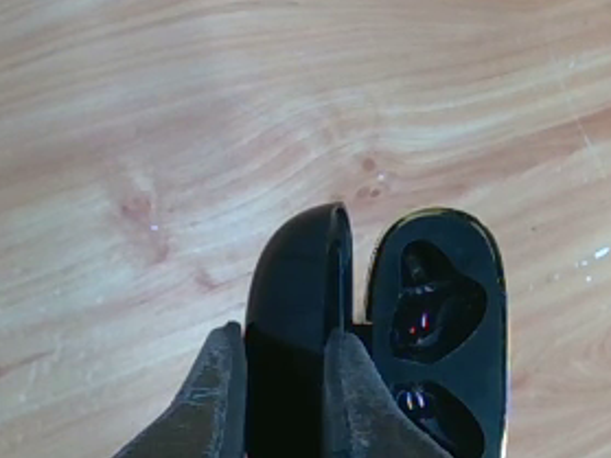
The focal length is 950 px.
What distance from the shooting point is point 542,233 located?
0.406 metres

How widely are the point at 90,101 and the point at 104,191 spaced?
3.0cm

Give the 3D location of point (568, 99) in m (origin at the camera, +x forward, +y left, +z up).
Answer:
(0.408, -0.112, 0.055)

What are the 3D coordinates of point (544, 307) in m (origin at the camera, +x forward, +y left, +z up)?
(0.409, -0.103, -0.034)

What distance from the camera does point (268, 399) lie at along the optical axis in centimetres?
13.8

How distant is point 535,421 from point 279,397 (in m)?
0.298

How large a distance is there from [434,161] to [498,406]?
0.230 meters

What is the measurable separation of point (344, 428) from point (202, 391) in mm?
20

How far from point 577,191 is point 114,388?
215 mm

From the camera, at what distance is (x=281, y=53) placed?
0.346 meters

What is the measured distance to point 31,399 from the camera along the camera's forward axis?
31.4 cm

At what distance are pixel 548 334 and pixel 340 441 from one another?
12.78 inches

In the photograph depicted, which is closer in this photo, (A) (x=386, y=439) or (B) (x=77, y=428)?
(A) (x=386, y=439)

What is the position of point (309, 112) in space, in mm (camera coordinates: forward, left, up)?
(353, -1, 43)

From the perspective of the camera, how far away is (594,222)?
0.419 meters

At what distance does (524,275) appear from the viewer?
40.3 cm

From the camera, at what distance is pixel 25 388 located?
312 mm

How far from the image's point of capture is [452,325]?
15.8 centimetres

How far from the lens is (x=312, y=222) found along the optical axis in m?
0.144

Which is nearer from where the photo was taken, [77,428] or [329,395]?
[329,395]
